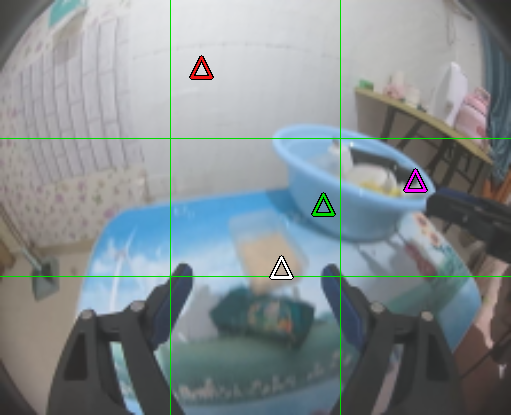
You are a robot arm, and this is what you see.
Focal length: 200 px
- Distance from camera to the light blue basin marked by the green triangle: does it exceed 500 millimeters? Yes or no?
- no
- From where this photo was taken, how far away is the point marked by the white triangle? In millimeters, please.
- approximately 194 millimeters
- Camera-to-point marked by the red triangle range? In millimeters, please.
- approximately 486 millimeters
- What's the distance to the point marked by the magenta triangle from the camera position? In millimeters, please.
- approximately 193 millimeters
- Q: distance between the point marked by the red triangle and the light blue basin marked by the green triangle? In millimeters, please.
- approximately 596 millimeters
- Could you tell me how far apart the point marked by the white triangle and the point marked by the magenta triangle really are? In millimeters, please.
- approximately 208 millimeters
